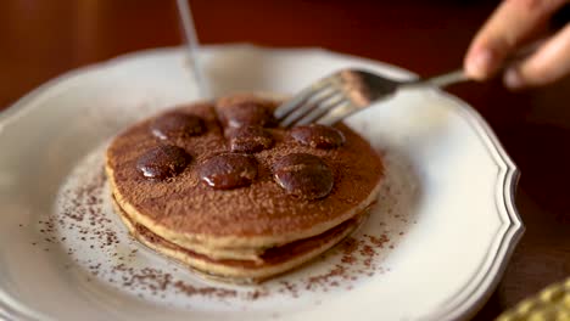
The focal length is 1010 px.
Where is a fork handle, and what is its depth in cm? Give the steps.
Position in the image: (462, 74)
Edge pixels: (411, 84), (543, 41)
Span in pixels = √((543 - 411)² + (84 - 41)²) = 139 px
Actual span ≈ 7.1 cm
Distance = focal length × actual span / span in pixels = 1010 × 7.1 / 139 = 51.6 cm
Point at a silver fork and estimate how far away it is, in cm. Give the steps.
Position in the image: (362, 93)
Edge pixels: (274, 114), (542, 41)
Span in pixels = √((542 - 274)² + (114 - 41)²) = 278 px
Actual span ≈ 14.2 cm
Distance = focal length × actual span / span in pixels = 1010 × 14.2 / 278 = 51.6 cm
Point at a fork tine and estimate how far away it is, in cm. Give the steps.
Position in the image: (302, 97)
Edge pixels: (275, 116), (335, 74)
Span in pixels = √((335 - 275)² + (116 - 74)²) = 73 px
Actual span ≈ 3.7 cm
Distance = focal length × actual span / span in pixels = 1010 × 3.7 / 73 = 51.2 cm
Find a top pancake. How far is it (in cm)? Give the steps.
Position in the image: (239, 206)
Edge pixels: (110, 179), (378, 189)
Span in pixels = √((378 - 110)² + (189 - 179)²) = 268 px
Actual span ≈ 11.7 cm
Distance = focal length × actual span / span in pixels = 1010 × 11.7 / 268 = 44.1 cm
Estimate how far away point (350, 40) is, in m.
0.640
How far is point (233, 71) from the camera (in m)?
0.584
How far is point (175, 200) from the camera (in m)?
0.440
